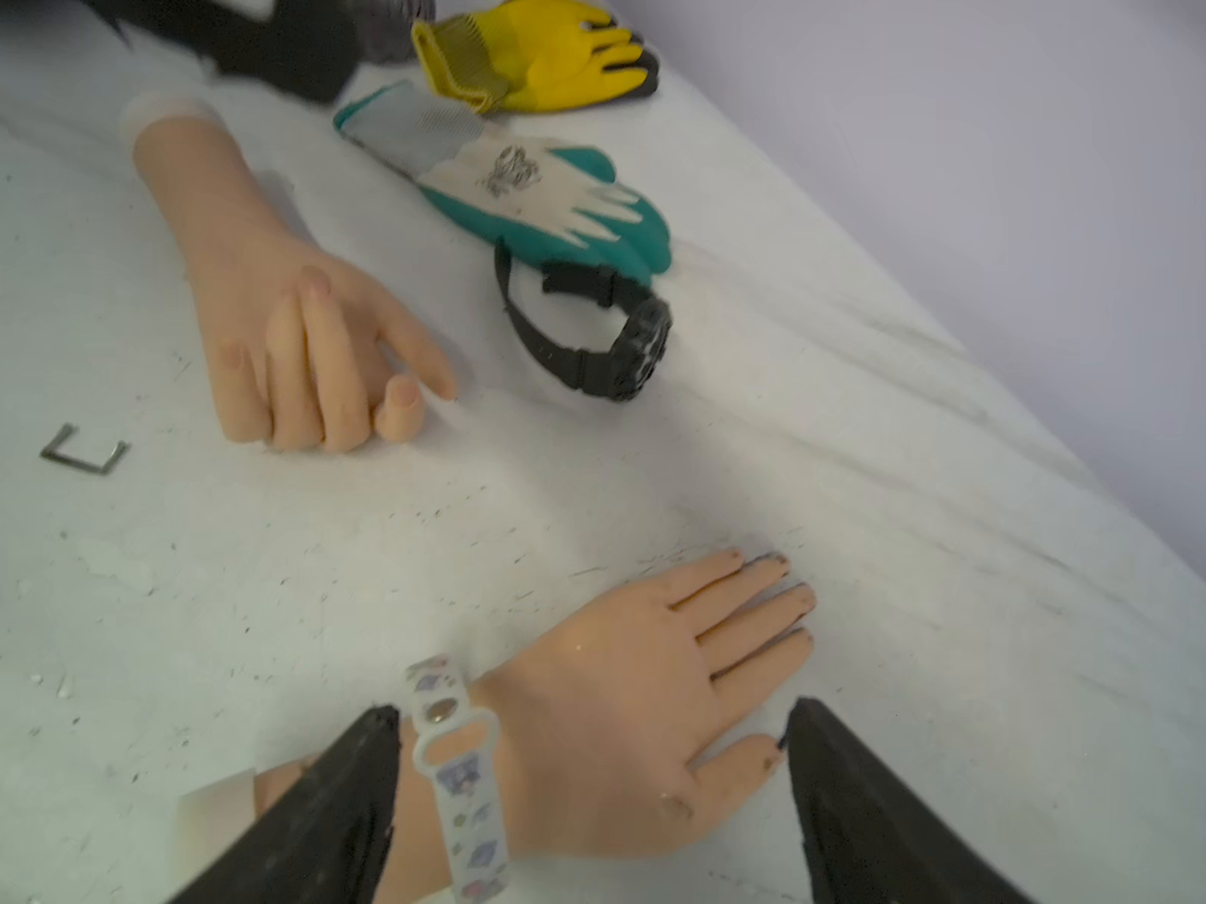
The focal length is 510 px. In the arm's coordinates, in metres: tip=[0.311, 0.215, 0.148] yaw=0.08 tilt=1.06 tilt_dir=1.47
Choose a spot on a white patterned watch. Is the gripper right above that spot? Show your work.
White patterned watch: pixel (466, 807)
Where the gripper would land: (512, 754)
Gap right in the picture ≈ -0.016 m
Gap up in the picture ≈ -0.013 m
Picture right, in the arm's axes = (cos(yaw), sin(yaw)) = (cos(0.08), sin(0.08)) = (0.997, 0.080)
Picture up, in the arm's axes = (-sin(yaw), cos(yaw)) = (-0.080, 0.997)
Move = gap right · picture right + gap up · picture up = -0.016 · (0.997, 0.080) + (-0.013) · (-0.080, 0.997) = (-0.015, -0.014) m
Goal = tip + move = (0.311, 0.215) + (-0.015, -0.014) = (0.296, 0.201) m
Distance to move = √((-0.015)² + (-0.014)²) = 0.021 m
Lined up (within 0.02 m)? 0.021 ≥ 0.02, so no
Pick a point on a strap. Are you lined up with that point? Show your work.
Strap: pixel (454, 744)
Where the gripper would land: (512, 754)
Gap right in the picture ≈ -0.022 m
Gap up in the picture ≈ 0.000 m
Picture right, in the arm's axes = (cos(yaw), sin(yaw)) = (cos(0.08), sin(0.08)) = (0.997, 0.080)
Picture up, in the arm's axes = (-sin(yaw), cos(yaw)) = (-0.080, 0.997)
Move = gap right · picture right + gap up · picture up = -0.022 · (0.997, 0.080) + 0.000 · (-0.080, 0.997) = (-0.022, -0.002) m
Goal = tip + move = (0.311, 0.215) + (-0.022, -0.002) = (0.289, 0.213) m
Distance to move = √((-0.022)² + (-0.002)²) = 0.022 m
Lined up (within 0.02 m)? 0.022 ≥ 0.02, so no
